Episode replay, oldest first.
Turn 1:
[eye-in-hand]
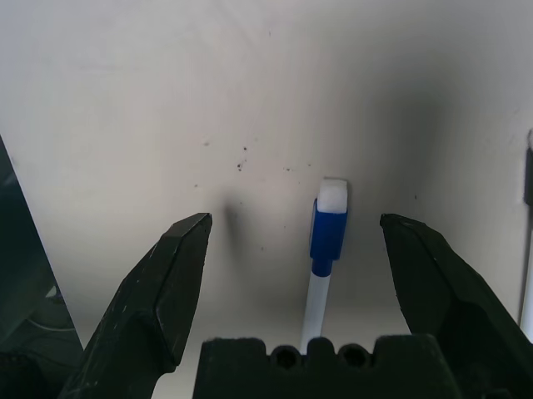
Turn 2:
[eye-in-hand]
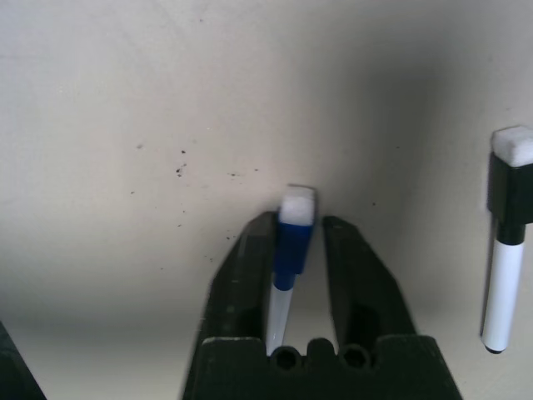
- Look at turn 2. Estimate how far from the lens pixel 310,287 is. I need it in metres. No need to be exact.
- That's 0.13 meters.
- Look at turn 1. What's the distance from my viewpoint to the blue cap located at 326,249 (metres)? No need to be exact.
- About 0.14 meters.
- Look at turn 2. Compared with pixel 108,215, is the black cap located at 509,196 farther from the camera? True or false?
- False.
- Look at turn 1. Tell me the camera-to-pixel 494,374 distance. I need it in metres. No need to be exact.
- About 0.07 meters.
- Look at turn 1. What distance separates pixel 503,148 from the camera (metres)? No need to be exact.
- Approximately 0.11 meters.
